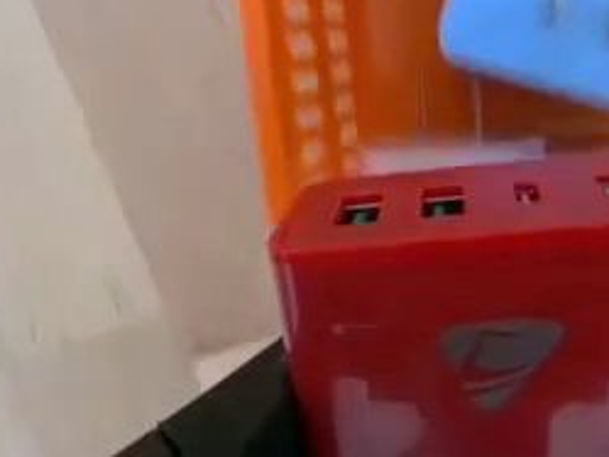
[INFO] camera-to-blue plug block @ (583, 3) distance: 12.7 cm
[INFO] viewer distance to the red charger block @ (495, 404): 7.9 cm
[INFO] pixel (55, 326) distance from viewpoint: 22.4 cm
